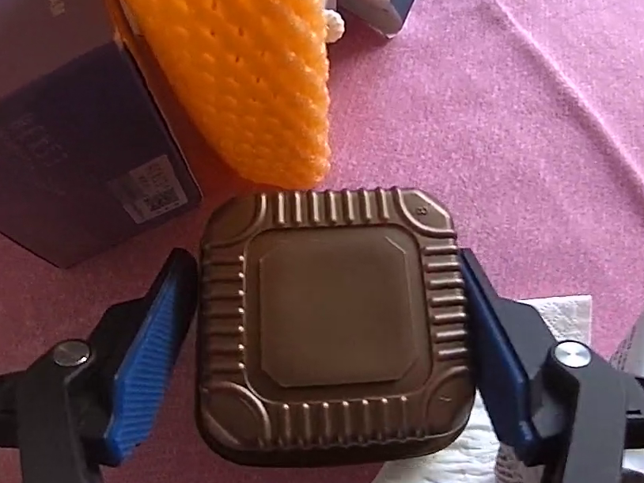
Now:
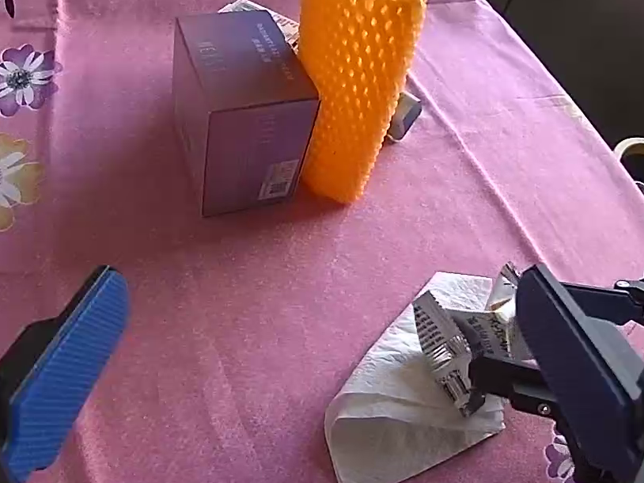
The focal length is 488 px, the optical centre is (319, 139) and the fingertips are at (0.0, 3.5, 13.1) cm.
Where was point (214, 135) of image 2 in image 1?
out of view
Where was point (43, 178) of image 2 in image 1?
out of view
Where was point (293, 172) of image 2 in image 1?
[168, 173]
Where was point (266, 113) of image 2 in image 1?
[13, 116]
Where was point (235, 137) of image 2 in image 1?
out of view
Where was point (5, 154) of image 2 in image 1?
out of view
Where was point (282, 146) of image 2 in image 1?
[94, 153]
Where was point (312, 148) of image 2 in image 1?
[185, 115]
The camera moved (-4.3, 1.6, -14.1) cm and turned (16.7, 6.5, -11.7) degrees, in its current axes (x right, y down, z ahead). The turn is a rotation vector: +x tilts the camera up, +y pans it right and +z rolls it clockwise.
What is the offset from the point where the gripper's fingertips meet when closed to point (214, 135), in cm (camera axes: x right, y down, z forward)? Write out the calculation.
Same point in image 1: out of view, so can't triangulate
Depth by eye ≈ 20.8 cm
Right of the camera = (x − centre x) × depth / focal length = (214 − 319) × 20.8 / 488 = -4.5 cm
Down from the camera = (y − centre y) × depth / focal length = (135 − 139) × 20.8 / 488 = -0.2 cm
Offset = (right, down, depth) − fingertips = (-4.5, -0.2, 20.8) − (0.0, 3.5, 13.1) = (-4.5, -3.7, 7.7) cm
Is that point where the fingertips would close? no
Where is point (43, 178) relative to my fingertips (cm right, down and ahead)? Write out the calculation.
Same point in image 1: out of view, so can't triangulate
Depth by eye ≈ 24.1 cm
Right of the camera ≈ -15.5 cm
Down from the camera ≈ 2.2 cm
Offset = (right, down, depth) − fingertips = (-15.5, 2.2, 24.1) − (0.0, 3.5, 13.1) = (-15.5, -1.3, 11.0) cm
Is that point where the fingertips would close? no
